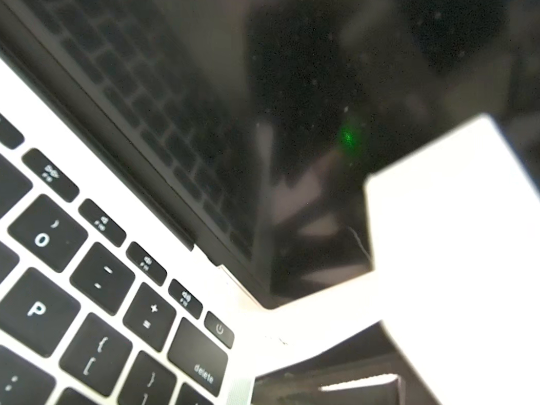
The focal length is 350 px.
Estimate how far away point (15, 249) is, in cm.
8.6
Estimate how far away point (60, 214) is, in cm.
9.9
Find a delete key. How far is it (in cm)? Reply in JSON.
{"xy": [200, 360], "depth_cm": 12.1}
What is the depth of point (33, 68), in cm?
10.8
